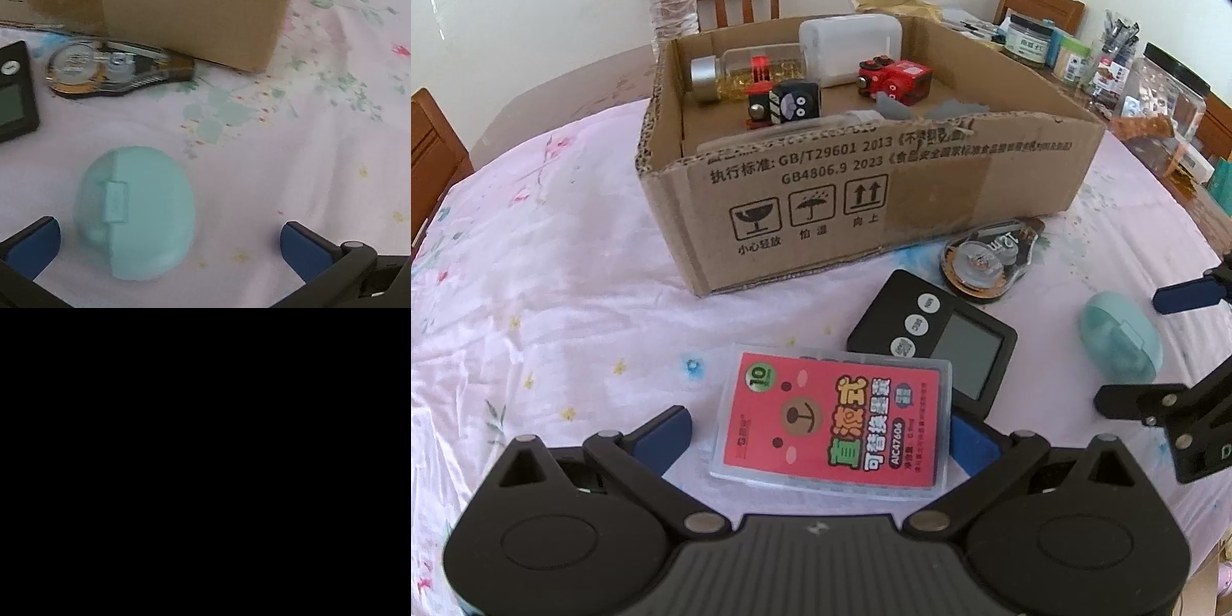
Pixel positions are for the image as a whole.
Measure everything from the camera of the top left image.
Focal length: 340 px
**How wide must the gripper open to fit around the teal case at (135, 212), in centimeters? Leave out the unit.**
4.9

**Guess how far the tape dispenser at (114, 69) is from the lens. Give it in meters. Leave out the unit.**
0.183

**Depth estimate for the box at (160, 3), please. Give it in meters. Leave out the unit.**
0.164

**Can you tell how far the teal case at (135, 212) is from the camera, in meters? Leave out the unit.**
0.133

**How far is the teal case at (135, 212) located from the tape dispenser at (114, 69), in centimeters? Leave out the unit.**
8.5

